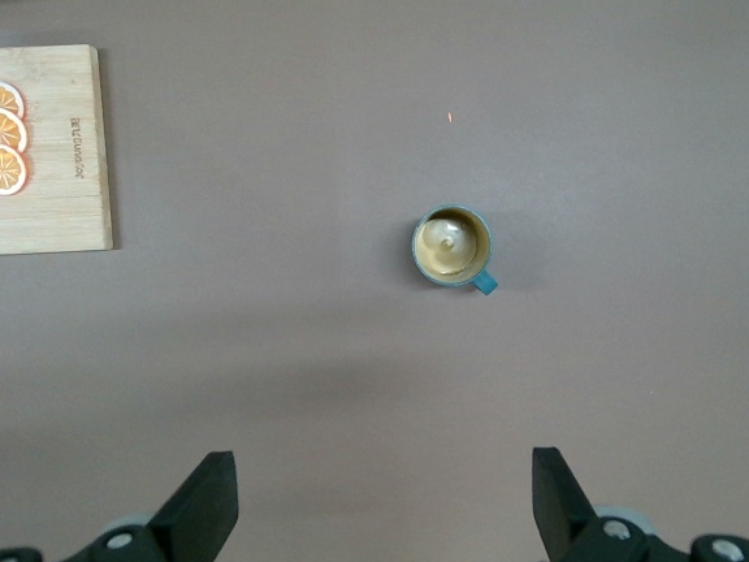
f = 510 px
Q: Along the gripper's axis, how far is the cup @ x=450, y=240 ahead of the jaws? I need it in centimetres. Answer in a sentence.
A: Measured along the approach axis, the fingertips are short of the cup @ x=450, y=240 by 44.0 cm.
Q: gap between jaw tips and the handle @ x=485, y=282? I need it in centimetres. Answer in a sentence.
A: The distance from the fingertips to the handle @ x=485, y=282 is 42.5 cm.
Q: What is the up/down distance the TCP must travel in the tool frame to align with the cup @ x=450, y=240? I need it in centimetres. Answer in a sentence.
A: In the gripper's frame, the cup @ x=450, y=240 sits relative to its pointing line, up or down, at 5.1 cm up.
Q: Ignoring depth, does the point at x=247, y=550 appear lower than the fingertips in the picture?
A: Yes.
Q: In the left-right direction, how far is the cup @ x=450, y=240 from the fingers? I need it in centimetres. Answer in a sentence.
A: Laterally, the cup @ x=450, y=240 lies away from the gripper tips by 5.3 cm to the right.
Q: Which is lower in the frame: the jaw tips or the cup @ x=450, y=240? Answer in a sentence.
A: The jaw tips are lower in the frame.
